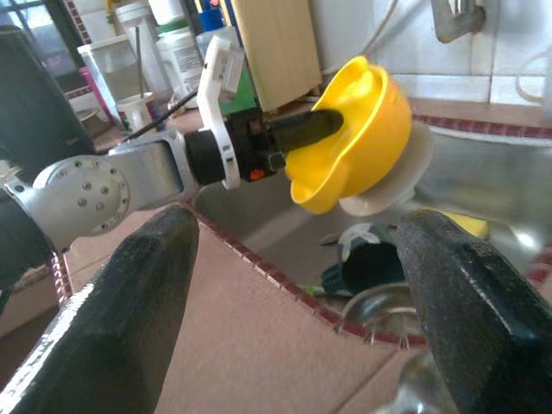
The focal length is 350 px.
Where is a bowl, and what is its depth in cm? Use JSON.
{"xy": [359, 138], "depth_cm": 22.0}
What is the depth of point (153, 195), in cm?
26.0
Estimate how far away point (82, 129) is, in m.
0.68
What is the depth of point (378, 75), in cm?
26.9
